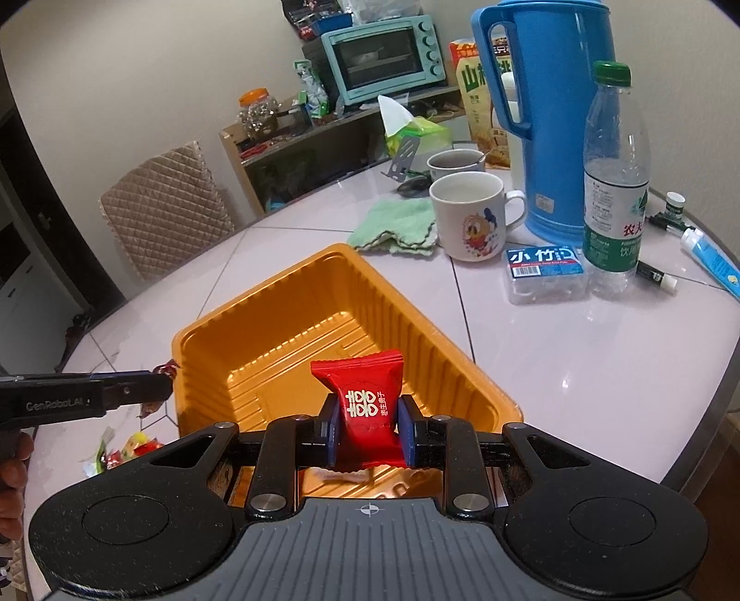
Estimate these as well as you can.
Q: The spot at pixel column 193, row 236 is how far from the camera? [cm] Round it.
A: 111 centimetres.
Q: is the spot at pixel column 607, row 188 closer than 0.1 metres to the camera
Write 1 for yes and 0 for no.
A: 0
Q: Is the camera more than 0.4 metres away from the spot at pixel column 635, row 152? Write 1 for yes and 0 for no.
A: 0
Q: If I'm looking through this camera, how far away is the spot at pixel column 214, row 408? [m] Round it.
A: 0.29 metres.
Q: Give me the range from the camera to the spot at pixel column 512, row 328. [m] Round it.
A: 0.31 metres.
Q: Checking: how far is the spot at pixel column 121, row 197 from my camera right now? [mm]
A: 933 millimetres.
